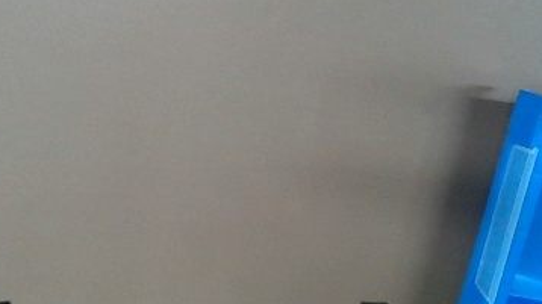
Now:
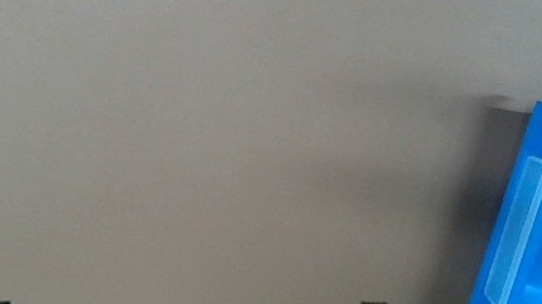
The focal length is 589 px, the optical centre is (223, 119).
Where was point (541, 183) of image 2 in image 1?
[526, 172]
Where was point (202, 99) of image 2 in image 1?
[187, 99]
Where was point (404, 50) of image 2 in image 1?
[387, 44]
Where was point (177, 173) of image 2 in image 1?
[166, 173]
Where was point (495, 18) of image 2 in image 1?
[476, 9]
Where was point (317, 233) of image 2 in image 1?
[307, 229]
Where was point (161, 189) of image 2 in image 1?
[150, 190]
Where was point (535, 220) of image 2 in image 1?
[521, 208]
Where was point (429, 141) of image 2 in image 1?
[415, 134]
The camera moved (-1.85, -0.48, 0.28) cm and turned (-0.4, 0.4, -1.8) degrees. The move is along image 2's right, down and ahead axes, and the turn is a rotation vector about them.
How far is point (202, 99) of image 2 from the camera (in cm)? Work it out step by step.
In image 1: (187, 99)
Lens distortion: small
With the camera's turn undone = (187, 99) rotated by (0.4, -0.4, 1.8) degrees = (184, 94)
Disparity in x = 184 - 202 = -18 px
Pixels from centre = 184 - 223 = -39 px
Depth = (focal length × move right - pixels from centre × move ahead) / disparity = (589 × (-1.85) - (-39) × 0.28) / (-18) = (-1089.65 - (-10.92)) / (-18) = -1078.73 / (-18) = 59.9 cm
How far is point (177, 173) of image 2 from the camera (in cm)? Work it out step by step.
In image 1: (166, 173)
Lens distortion: small
With the camera's turn undone = (166, 173) rotated by (0.4, -0.4, 1.8) degrees = (160, 167)
Disparity in x = 160 - 177 = -17 px
Pixels from centre = 160 - 223 = -63 px
Depth = (focal length × move right - pixels from centre × move ahead) / disparity = (589 × (-1.85) - (-63) × 0.28) / (-17) = (-1089.65 - (-17.64)) / (-17) = -1072.01 / (-17) = 63.1 cm
